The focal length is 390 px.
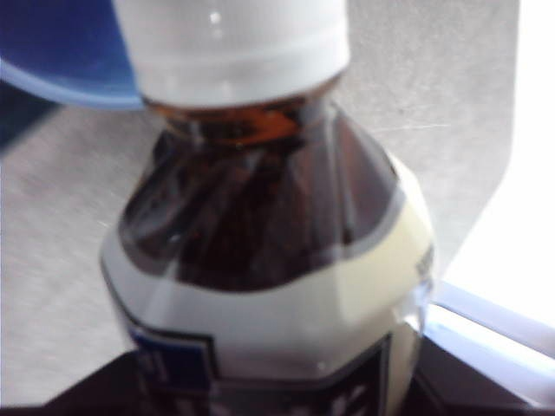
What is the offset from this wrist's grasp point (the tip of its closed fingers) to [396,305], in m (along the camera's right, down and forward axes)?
(0.057, 0.021, 0.079)

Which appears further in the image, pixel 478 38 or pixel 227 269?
pixel 478 38

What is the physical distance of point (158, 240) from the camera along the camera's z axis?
12.2cm

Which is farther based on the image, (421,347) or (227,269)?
(227,269)

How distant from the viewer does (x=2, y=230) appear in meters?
0.180

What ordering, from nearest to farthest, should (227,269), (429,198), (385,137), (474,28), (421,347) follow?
(421,347) < (227,269) < (385,137) < (474,28) < (429,198)

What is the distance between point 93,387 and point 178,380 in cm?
1.7

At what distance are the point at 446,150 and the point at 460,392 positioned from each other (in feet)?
1.627

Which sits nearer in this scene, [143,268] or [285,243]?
[285,243]

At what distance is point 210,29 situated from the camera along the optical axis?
89mm

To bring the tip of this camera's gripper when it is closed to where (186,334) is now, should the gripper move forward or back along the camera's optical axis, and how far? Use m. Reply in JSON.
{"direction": "back", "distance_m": 0.034}

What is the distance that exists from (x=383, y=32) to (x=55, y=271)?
1.003 ft

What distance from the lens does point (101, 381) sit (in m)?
0.074

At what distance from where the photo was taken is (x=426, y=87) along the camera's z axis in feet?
1.388

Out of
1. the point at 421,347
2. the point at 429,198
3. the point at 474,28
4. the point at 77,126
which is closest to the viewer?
the point at 421,347

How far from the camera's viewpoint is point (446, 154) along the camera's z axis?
52.2 centimetres

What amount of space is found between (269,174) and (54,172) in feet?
0.450

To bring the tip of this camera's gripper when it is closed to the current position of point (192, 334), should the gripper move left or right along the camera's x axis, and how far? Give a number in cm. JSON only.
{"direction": "left", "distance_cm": 2.2}

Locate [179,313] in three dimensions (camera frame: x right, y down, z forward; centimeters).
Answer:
(-2.4, 2.4, 8.9)

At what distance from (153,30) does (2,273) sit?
0.161m

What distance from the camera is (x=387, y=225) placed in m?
0.227

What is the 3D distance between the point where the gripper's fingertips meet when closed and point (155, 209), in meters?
0.054

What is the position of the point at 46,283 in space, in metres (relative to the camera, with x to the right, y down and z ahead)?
(-0.123, 0.040, 0.202)

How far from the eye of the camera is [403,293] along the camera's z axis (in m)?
0.213

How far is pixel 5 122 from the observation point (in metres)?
0.162

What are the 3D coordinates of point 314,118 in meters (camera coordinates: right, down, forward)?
(0.011, -0.034, 0.149)

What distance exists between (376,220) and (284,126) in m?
0.106
